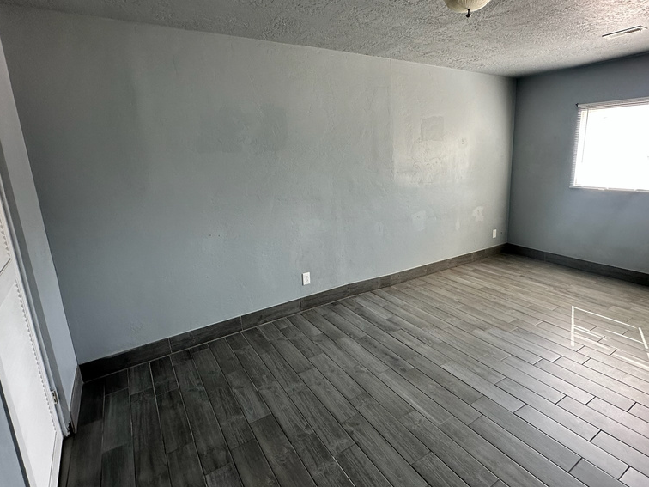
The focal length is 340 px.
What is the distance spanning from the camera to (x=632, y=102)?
3.21 metres

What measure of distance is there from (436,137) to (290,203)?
1985 mm

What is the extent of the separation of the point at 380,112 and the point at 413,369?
245 centimetres

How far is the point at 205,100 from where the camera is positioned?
260cm

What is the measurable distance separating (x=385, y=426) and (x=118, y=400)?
1698 millimetres

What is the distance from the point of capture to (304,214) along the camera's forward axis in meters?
3.19

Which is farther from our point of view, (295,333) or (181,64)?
(295,333)

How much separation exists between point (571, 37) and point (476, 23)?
998mm

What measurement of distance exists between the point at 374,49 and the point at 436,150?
141 centimetres

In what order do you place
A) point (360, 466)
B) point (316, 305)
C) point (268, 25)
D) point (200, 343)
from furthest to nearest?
point (316, 305), point (200, 343), point (268, 25), point (360, 466)

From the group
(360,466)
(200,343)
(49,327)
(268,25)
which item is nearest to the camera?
(360,466)

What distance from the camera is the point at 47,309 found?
2061 millimetres

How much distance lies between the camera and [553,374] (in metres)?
2.19

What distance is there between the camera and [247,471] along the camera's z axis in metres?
1.75

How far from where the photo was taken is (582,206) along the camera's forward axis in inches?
150

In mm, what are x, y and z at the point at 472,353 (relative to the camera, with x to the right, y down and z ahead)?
(1137, 830, 2497)

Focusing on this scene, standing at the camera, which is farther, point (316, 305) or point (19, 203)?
point (316, 305)

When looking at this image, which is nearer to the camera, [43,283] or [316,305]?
[43,283]

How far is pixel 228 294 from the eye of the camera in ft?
9.81

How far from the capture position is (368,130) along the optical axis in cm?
336

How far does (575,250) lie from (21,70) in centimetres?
536

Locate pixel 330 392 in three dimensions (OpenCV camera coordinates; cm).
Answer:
(6, 96, 223)

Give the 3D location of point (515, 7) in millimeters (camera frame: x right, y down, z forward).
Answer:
(1234, -1518, 2017)
